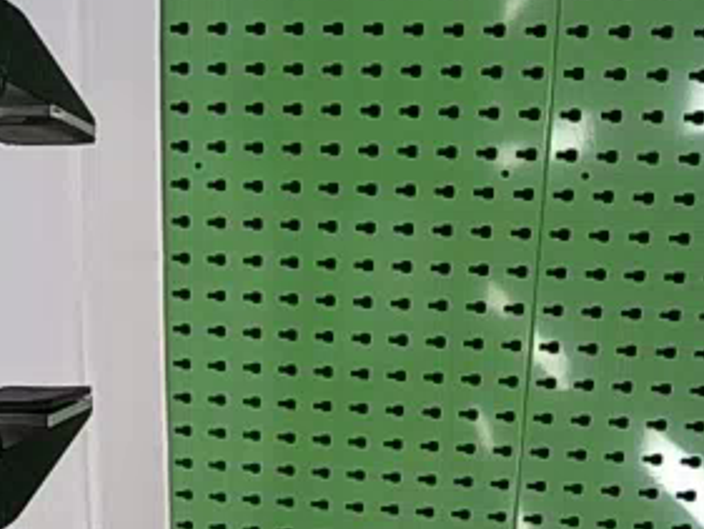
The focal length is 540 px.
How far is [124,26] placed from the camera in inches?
24.38

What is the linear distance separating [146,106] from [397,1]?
33.9cm

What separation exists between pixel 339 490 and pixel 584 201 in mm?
510

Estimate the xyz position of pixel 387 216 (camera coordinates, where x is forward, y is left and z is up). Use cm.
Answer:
(71.1, -4.5, 6.2)

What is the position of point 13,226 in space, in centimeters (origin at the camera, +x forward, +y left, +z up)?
(46.6, 30.2, 3.4)

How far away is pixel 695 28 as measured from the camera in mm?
666

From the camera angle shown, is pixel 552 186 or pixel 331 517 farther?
pixel 331 517

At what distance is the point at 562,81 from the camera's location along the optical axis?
2.232 feet

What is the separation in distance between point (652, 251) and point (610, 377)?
17.2 centimetres

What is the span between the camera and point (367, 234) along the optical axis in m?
0.71

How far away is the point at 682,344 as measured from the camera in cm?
71.8

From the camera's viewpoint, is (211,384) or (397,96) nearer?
(397,96)

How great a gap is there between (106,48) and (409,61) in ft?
1.18

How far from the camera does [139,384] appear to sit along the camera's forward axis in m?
0.66

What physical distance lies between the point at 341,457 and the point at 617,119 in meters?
0.57

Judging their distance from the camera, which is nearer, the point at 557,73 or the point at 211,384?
the point at 557,73

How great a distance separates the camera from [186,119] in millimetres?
702

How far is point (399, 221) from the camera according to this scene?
0.71 m

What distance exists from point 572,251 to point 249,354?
0.45 metres

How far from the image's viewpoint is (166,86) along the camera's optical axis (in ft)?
2.29

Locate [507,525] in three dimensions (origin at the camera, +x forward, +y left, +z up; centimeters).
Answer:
(75.6, -21.4, -36.2)
